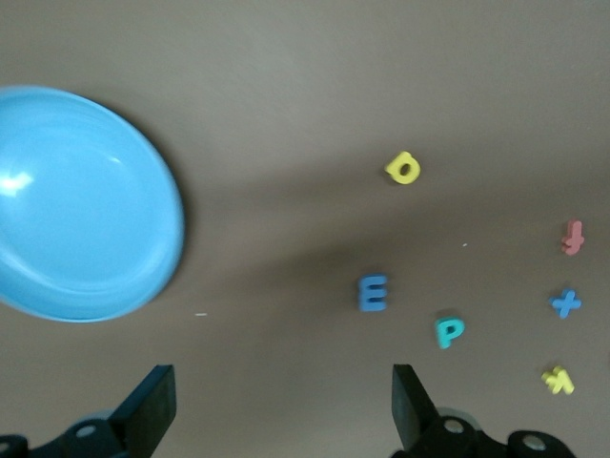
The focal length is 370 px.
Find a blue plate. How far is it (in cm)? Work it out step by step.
Pixel: (86, 205)
Edge pixels: (92, 101), (92, 322)
Size in pixels = 322 - 101 = 221 px
Real size: about 19.3 cm
Distance from the camera = focal length * real size / size in pixels = 370 * 19.3 / 221 = 32.3 cm
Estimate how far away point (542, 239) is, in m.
0.355
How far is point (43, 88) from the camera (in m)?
0.300
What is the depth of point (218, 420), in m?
0.398
